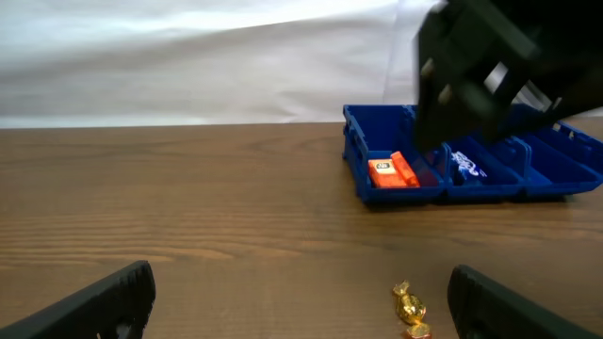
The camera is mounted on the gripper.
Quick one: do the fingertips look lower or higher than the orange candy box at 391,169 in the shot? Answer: lower
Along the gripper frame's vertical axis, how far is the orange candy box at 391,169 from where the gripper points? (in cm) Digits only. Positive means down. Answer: 10.6
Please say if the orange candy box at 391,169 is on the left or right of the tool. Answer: right
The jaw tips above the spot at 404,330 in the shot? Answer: yes
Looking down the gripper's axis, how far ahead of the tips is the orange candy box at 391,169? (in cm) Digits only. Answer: 29.8
